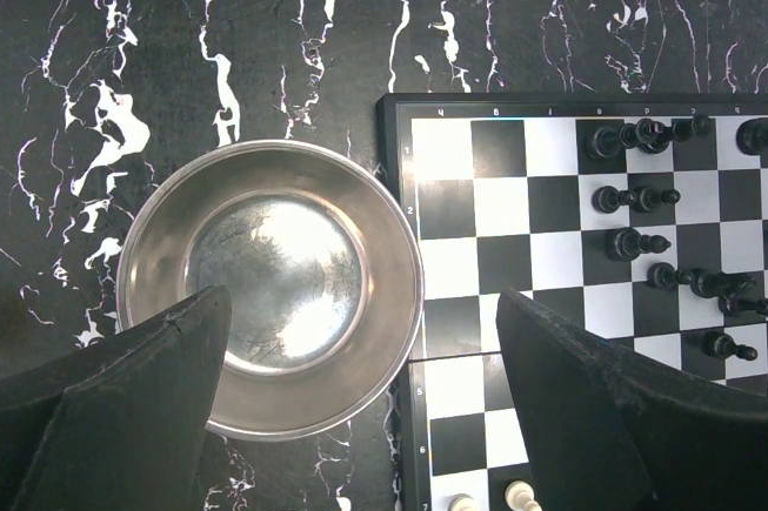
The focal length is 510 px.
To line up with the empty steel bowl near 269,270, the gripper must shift left.
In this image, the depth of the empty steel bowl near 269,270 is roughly 26.7 cm.
